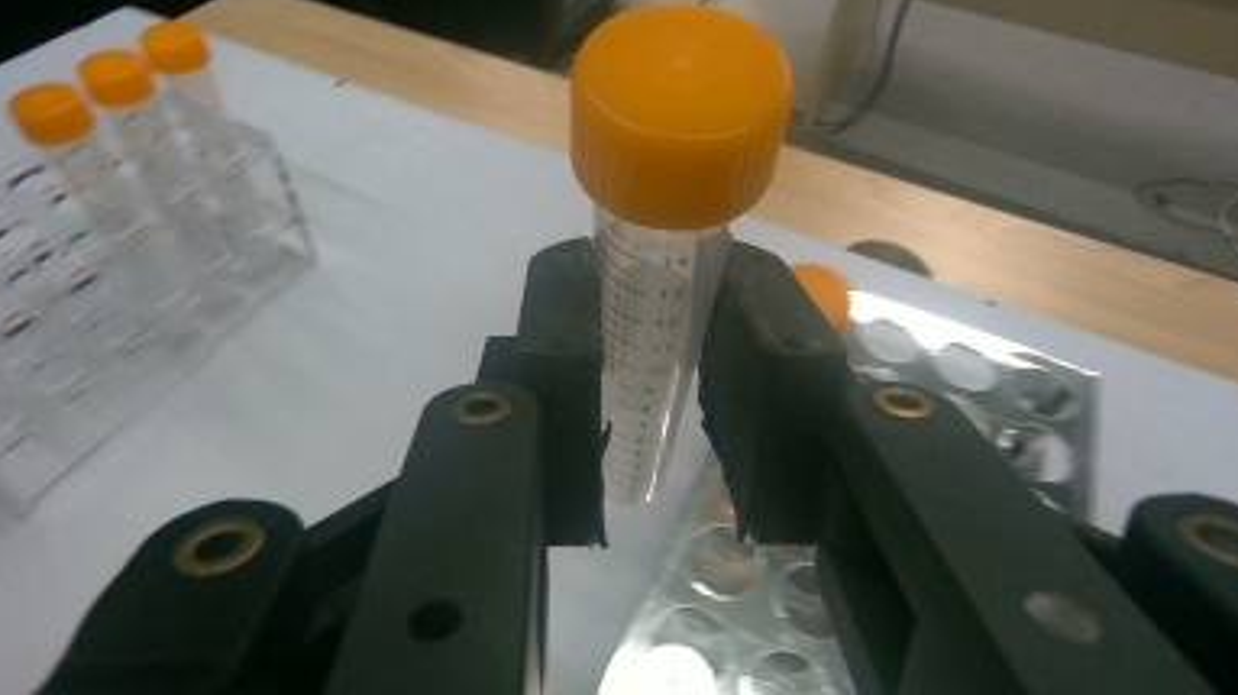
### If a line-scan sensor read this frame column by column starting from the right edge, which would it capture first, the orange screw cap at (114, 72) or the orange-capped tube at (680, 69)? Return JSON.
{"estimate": "the orange-capped tube"}

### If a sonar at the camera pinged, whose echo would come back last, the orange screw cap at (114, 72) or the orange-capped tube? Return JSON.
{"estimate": "the orange screw cap"}

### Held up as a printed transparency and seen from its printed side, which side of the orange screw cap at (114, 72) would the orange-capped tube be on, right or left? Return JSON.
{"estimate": "right"}

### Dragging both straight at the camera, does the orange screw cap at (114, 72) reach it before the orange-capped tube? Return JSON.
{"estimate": "no"}

